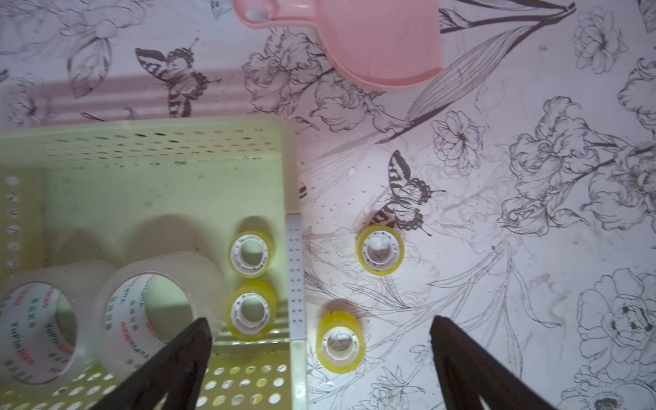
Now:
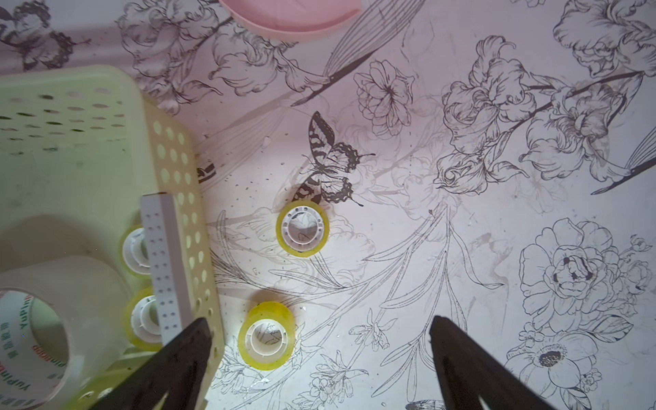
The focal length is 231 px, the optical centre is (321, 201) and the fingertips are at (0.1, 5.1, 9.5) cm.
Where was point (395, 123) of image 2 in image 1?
[465, 165]
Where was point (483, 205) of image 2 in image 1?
[544, 247]
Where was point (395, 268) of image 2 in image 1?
[456, 295]
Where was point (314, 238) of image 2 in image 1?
[388, 260]
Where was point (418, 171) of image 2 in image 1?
[484, 210]
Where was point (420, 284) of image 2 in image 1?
[479, 314]
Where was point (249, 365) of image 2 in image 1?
[322, 366]
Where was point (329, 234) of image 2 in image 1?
[403, 257]
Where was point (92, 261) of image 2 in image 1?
[202, 257]
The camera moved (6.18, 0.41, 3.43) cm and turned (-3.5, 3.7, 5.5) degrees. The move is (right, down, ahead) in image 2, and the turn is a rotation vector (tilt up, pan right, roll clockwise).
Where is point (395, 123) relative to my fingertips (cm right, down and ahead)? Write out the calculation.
In image 1: (465, 165)
Lens distortion: small
Corrected for the turn = (465, 165) rotated by (3.5, -3.7, -5.5) degrees = (442, 139)
Disparity in x = 442 - 395 = 47 px
Pixels from centre = 442 - 321 = 121 px
Depth = (focal length × move right - pixels from centre × move ahead) / disparity = (231 × 6.18 - 121 × 3.43) / 47 = (1427.58 - 415.03) / 47 = 1012.55 / 47 = 21.5 cm
Right of the camera ≈ 6.8 cm
Down from the camera ≈ -6.7 cm
Offset = (right, down, depth) - fingertips = (6.8, -6.7, 21.5) - (0.1, 5.1, 9.5) = (6.7, -11.8, 12.0) cm
Between the fingers? no
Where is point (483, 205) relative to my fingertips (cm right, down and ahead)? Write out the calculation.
In image 1: (544, 247)
Lens distortion: small
Corrected for the turn = (544, 247) rotated by (3.5, -3.7, -5.5) degrees = (518, 211)
Disparity in x = 518 - 483 = 35 px
Pixels from centre = 518 - 321 = 197 px
Depth = (focal length × move right - pixels from centre × move ahead) / disparity = (231 × 6.18 - 197 × 3.43) / 35 = (1427.58 - 675.71) / 35 = 751.87 / 35 = 21.5 cm
Right of the camera = (x - centre x) × depth / focal length = (483 - 321) × 21.5 / 231 = 15.1 cm
Down from the camera = (y - centre y) × depth / focal length = (205 - 201) × 21.5 / 231 = 0.4 cm
Offset = (right, down, depth) - fingertips = (15.1, 0.4, 21.5) - (0.1, 5.1, 9.5) = (15.0, -4.7, 12.0) cm
Between the fingers? no
